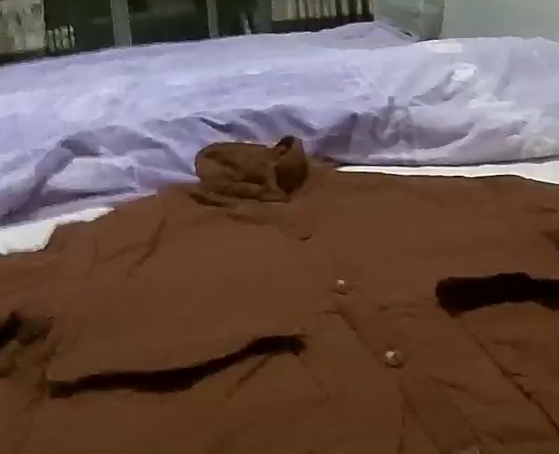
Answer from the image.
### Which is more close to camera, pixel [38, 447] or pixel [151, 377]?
Pixel [38, 447].

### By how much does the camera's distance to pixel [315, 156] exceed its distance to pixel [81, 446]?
48.5 cm.

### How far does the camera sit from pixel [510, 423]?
33.4 cm.

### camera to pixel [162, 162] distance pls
78.1 cm.

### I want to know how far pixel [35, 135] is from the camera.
85.4 cm.

